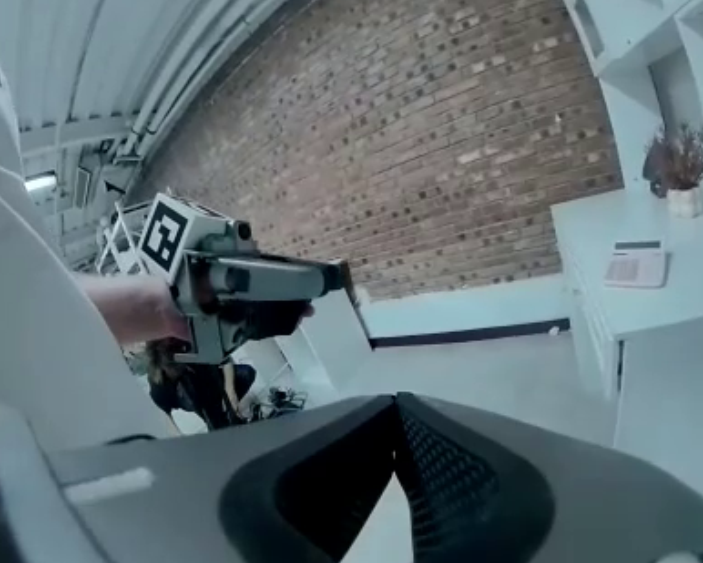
### Is point column 410, row 66 further back in the scene than point column 379, row 226?
nope

### How far does the camera sit from point column 326, row 184 in metres?
roughly 1.78 m

### Is point column 519, row 206 nearer the camera than point column 326, row 110, or is it the reverse?
point column 519, row 206

### Distance of point column 341, row 343 from the lens in metres?
roughly 1.84 m

### Work out how far point column 170, row 70 is from the camera's viewpoint. Report lengths in metres.
roughly 1.59 m

### I want to know how far point column 519, row 206 is from point column 379, row 226. Report lengths in metres.
roughly 0.85 m

### Judging from the image, how far is point column 410, row 66 from point column 170, row 70 in metres?
roughly 1.78 m

